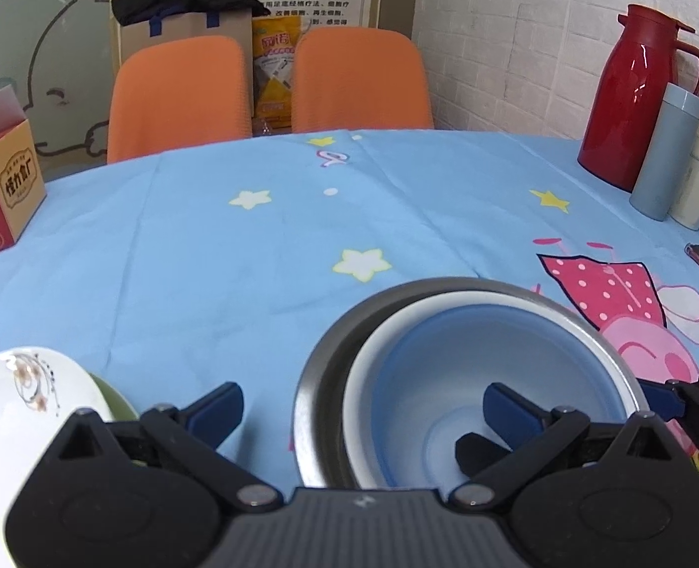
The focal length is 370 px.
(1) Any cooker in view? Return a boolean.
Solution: false
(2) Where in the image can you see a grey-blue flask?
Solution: <664, 154>
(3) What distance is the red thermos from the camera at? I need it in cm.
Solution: Estimated at 34.4 centimeters.
